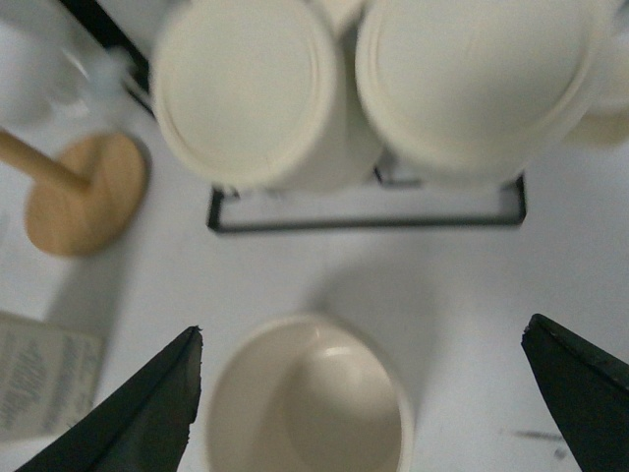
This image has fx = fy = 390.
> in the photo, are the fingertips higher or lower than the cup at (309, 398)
higher
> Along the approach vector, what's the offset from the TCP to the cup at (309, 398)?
79 millimetres
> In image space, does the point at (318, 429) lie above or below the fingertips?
below
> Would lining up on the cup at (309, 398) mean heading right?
no
